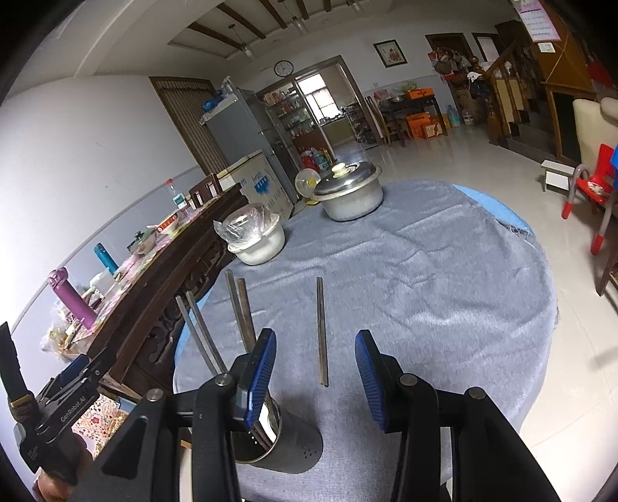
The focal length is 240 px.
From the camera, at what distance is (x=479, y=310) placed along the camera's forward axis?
0.265 m

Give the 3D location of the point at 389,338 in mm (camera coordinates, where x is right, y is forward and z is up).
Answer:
(107, 311, -93)

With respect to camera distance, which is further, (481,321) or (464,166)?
(464,166)

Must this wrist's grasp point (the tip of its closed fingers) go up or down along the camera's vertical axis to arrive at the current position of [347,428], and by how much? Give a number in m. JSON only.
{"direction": "down", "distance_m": 0.150}

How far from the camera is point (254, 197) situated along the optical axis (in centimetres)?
197.9

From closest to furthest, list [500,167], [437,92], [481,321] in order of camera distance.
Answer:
[481,321] → [500,167] → [437,92]

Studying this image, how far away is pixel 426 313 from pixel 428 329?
28mm

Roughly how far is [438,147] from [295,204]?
86.23 inches

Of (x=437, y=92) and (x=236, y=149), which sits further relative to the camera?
(x=437, y=92)

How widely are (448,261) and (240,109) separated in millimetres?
3045

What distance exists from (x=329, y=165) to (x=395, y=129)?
1445 mm

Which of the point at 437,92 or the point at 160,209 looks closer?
the point at 160,209

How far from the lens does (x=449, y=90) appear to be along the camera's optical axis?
2.953 metres

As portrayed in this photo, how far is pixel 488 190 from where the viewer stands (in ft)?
4.609

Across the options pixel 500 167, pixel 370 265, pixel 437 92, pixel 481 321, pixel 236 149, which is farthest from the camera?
pixel 437 92

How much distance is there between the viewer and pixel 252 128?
2.505 meters

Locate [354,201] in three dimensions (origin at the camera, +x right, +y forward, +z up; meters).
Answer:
(0.106, 0.589, 0.184)

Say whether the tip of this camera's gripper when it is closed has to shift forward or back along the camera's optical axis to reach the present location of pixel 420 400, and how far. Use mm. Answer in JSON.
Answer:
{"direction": "back", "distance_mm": 66}

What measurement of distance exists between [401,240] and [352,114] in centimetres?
473.0

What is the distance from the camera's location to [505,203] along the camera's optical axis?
1.208 metres

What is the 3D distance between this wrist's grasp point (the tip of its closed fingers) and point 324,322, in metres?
0.268

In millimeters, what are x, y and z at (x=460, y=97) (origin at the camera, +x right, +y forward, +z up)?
(2784, 2892, 3289)

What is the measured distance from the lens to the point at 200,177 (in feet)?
7.474

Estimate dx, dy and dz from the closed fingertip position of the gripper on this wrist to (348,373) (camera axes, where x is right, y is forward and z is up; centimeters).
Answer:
(4.7, 16.8, -10.0)

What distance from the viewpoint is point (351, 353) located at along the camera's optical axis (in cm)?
32.2

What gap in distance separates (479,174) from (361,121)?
10.746 ft

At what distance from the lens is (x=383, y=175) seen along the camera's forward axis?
254.5cm
